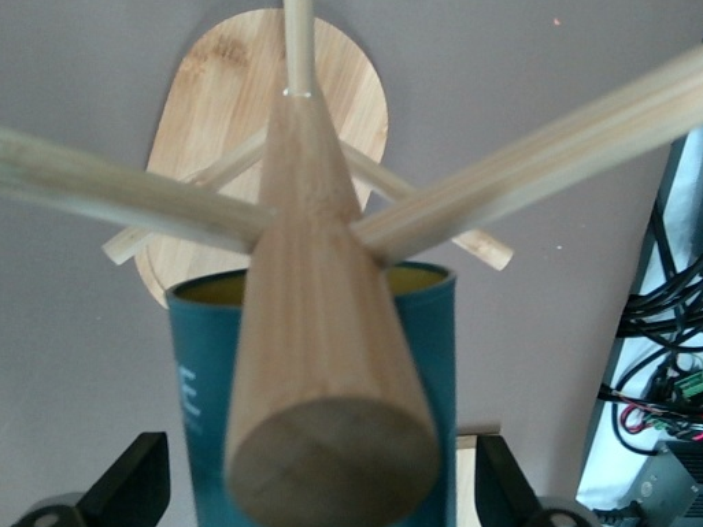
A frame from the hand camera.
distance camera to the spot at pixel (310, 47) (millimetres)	181
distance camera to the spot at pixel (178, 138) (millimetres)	314
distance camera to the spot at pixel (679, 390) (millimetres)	471
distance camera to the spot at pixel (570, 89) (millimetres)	336
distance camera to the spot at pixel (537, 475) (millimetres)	509
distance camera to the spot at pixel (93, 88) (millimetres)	305
